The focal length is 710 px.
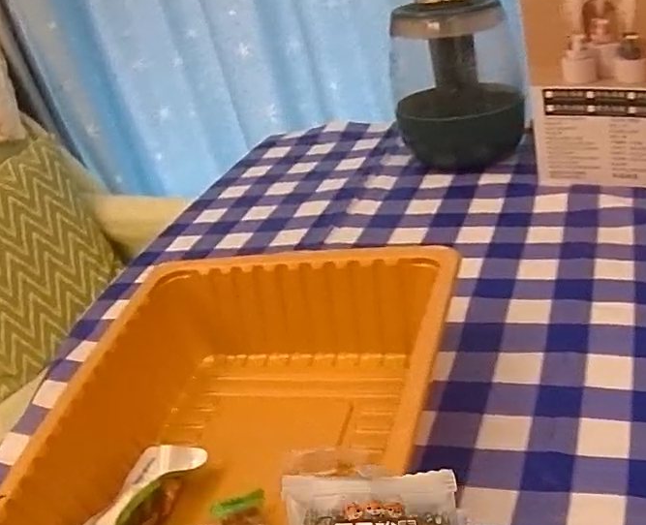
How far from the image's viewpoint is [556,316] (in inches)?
17.95

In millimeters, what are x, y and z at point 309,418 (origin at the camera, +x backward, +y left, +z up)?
(-431, 8, -94)

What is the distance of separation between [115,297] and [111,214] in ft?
2.652

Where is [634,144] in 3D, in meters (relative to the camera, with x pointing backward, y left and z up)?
(-0.581, -0.262, 0.111)

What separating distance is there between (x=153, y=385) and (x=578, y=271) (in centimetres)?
30.3

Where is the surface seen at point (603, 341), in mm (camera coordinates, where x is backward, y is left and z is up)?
(-425, -173, -44)

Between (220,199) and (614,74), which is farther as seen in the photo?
(220,199)

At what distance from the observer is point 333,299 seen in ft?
1.538

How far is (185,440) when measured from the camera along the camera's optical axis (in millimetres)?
441

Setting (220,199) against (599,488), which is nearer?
(599,488)

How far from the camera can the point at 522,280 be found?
50.2cm

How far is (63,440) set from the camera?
0.384 meters

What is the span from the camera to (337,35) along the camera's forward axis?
106.8 centimetres

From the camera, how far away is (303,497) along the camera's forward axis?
145 millimetres

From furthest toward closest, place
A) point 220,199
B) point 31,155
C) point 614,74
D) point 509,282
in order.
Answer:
point 31,155
point 220,199
point 614,74
point 509,282

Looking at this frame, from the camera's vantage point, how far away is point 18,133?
1.369 m

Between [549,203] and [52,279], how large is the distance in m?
0.950

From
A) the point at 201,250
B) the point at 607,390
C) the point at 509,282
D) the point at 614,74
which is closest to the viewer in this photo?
the point at 607,390

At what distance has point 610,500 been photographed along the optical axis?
0.325 metres

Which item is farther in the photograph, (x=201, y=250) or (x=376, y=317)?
(x=201, y=250)

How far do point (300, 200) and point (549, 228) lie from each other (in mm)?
249

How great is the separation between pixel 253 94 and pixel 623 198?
75.9 centimetres

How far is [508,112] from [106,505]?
1.632 ft
